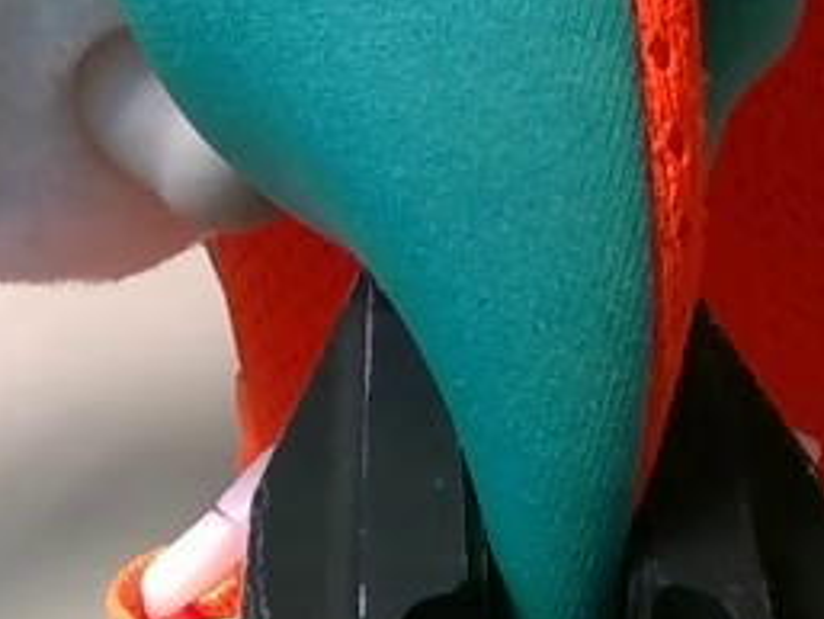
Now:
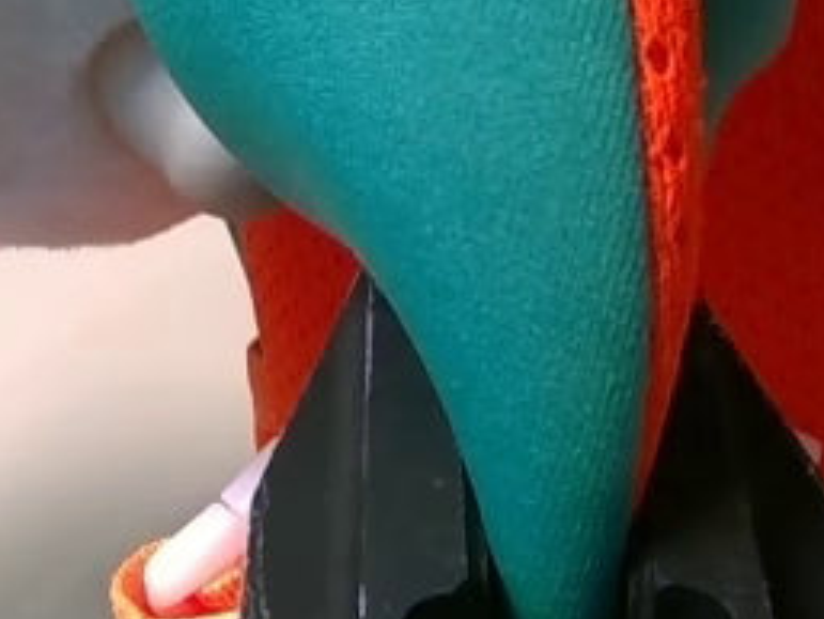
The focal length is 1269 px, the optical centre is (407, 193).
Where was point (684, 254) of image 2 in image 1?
on the gripper
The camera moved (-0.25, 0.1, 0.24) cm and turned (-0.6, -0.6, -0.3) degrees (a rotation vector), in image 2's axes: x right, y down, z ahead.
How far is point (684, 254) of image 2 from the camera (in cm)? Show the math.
Same point in image 1: it moves with the camera, so can't triangulate
Estimated depth ≈ 7.5 cm
